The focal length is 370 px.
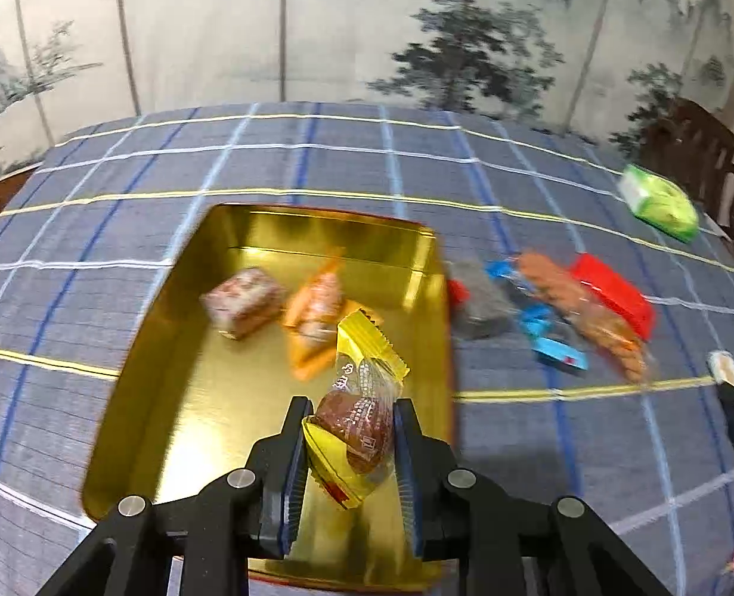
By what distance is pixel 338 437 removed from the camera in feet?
0.310

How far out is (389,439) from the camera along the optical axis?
0.334 ft

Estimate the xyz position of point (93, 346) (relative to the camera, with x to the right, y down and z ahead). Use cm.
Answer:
(-20.8, 3.4, 22.1)

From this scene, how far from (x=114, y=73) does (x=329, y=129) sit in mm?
947

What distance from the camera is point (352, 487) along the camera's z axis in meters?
0.090

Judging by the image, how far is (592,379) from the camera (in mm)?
250

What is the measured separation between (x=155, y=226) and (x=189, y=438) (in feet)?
0.724

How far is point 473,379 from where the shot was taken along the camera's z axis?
24.2cm

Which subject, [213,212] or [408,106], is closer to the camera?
[213,212]

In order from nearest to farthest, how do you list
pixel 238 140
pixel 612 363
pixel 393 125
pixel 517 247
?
1. pixel 612 363
2. pixel 517 247
3. pixel 238 140
4. pixel 393 125

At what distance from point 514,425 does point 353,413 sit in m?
0.165

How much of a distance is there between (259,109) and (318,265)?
0.374 metres

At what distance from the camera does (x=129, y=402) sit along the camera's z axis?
0.558 ft

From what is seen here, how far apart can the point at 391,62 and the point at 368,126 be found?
603 mm

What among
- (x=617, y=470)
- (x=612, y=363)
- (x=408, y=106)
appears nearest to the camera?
(x=617, y=470)

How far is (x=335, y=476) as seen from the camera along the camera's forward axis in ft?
0.294

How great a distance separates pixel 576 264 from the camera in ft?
1.106

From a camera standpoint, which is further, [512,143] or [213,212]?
[512,143]

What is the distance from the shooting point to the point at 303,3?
2.469ft

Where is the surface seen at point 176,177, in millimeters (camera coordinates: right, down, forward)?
(-220, -144, 371)

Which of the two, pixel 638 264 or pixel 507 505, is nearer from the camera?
pixel 507 505

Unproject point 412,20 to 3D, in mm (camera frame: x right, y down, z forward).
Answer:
(133, -773, 802)

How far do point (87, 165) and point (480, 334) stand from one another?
0.549 meters
